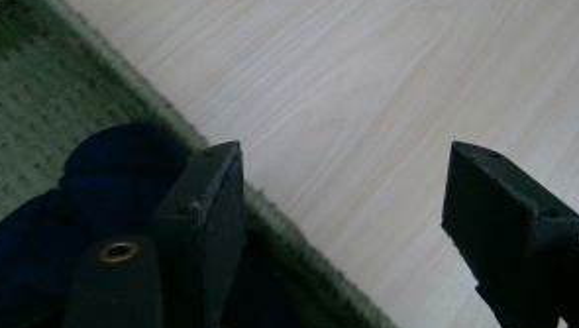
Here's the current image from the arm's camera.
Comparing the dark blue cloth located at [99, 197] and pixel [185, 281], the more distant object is the dark blue cloth located at [99, 197].
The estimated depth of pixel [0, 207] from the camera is 10.1 inches.
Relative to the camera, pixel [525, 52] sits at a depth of 12.4 inches.
